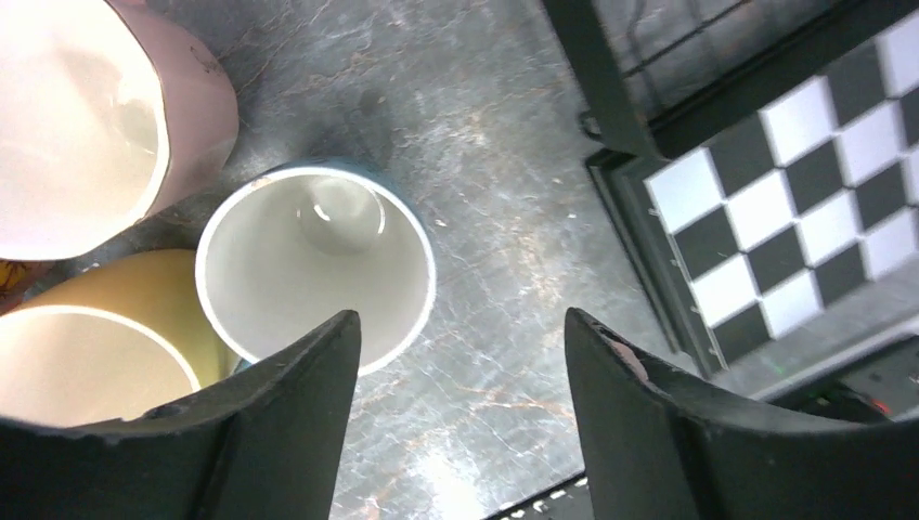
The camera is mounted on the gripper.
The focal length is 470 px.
Determine the left-right offset of the yellow cup at (113, 347) from the fingertips. Report lengths in centimeters.
Left: 16.9 cm
Determine if the end effector, advanced 6 cm along its pointing direction, would still be short of the peach-handled mug at (119, 119). Write 1 for yes and 0 for no.
1
How much approach distance remains between the fingertips and the yellow cup at (113, 347) in centimeters?
Approx. 3.2 cm
Whether the peach-handled mug at (119, 119) is to the gripper's right. Write 1 for yes and 0 for no.
0
